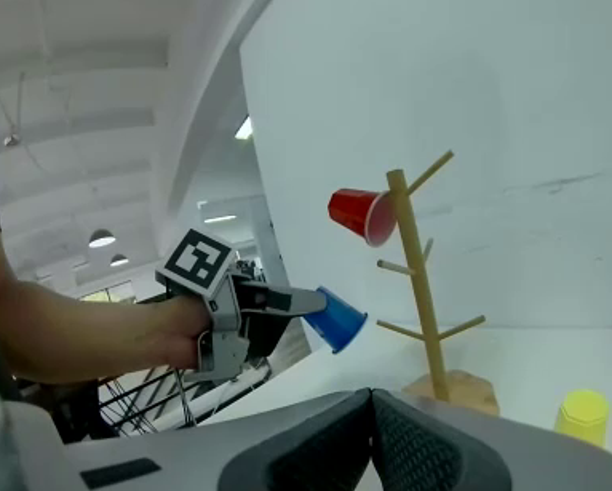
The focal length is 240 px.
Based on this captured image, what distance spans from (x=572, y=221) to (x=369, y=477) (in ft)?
1.713

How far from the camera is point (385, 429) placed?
0.080 meters

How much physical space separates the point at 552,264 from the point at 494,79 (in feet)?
1.261

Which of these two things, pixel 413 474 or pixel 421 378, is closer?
pixel 413 474

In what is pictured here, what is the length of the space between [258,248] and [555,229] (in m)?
5.047

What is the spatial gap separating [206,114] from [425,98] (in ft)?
5.770

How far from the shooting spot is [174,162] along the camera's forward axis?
8.068 ft

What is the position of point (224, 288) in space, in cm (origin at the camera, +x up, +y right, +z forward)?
(-4.2, -8.4, 25.0)

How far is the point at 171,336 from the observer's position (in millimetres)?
242

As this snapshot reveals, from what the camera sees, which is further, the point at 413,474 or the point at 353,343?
the point at 353,343

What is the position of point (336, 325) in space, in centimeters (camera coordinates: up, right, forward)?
(-9.7, 3.4, 28.2)

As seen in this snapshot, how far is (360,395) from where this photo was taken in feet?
0.306

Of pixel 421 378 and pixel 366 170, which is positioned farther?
pixel 366 170

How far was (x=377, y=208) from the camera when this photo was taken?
0.274 metres

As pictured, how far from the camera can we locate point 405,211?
0.867 feet

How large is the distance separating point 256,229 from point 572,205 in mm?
5101

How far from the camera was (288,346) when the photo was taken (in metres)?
2.960

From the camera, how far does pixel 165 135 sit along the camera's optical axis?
2577mm

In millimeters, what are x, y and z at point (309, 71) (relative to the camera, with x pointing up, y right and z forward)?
(584, -17, 749)

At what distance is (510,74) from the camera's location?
0.306 m

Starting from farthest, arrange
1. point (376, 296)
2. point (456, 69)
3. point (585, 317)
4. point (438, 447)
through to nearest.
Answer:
point (376, 296)
point (456, 69)
point (585, 317)
point (438, 447)

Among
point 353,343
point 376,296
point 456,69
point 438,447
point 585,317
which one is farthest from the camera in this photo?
point 376,296

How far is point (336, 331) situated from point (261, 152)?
3.209ft
